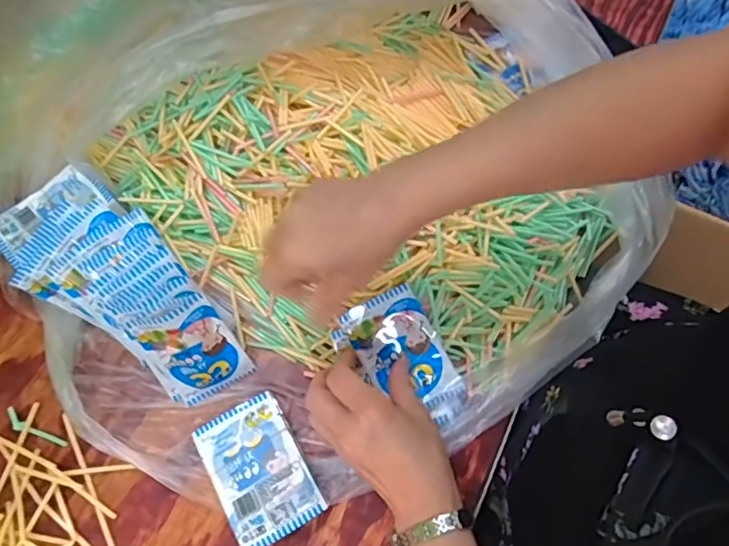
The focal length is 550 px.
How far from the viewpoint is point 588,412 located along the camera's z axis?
0.368 metres

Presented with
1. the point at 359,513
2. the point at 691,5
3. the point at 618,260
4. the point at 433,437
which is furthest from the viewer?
the point at 691,5

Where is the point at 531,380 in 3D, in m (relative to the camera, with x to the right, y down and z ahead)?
(0.137, 0.088, 0.451)

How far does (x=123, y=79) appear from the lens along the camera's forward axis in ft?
1.511

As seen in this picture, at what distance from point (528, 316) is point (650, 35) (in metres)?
0.384

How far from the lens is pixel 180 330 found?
417 millimetres

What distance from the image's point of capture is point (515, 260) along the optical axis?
47.4 centimetres

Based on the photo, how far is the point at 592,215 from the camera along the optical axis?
1.660 ft

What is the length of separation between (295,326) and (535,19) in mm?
349

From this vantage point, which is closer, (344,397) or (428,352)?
(344,397)

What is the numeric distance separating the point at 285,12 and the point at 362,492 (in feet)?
1.327

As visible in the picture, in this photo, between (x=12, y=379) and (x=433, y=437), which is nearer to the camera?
(x=433, y=437)

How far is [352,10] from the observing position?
0.496m

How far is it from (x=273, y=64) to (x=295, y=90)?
0.047 meters

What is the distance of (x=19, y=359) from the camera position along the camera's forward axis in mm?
496

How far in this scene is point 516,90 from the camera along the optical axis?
55.6cm

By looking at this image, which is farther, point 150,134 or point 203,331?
point 150,134

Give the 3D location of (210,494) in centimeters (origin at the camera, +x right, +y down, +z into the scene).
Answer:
(-12.2, 17.6, 43.9)

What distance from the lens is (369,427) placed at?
386 millimetres

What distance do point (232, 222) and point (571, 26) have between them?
0.342m

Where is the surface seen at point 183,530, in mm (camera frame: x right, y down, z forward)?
(-144, 205, 441)

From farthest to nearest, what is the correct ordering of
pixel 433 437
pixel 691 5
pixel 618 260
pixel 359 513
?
pixel 691 5, pixel 618 260, pixel 359 513, pixel 433 437

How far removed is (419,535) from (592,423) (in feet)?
0.451
